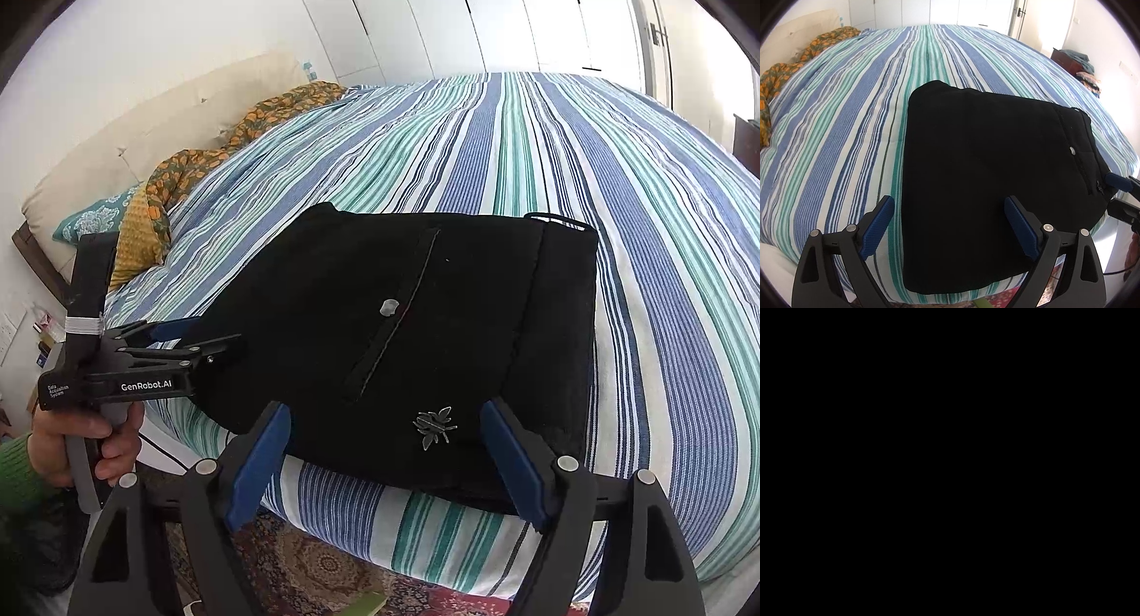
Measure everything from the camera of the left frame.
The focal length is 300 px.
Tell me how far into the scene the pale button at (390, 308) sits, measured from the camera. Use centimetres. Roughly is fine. About 19cm.
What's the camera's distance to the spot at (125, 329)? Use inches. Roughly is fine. About 8in.
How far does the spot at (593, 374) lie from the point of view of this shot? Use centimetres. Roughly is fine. About 14cm.
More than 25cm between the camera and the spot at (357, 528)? Nope.
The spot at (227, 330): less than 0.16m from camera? Nope.
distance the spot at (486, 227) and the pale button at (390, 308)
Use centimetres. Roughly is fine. About 11cm.
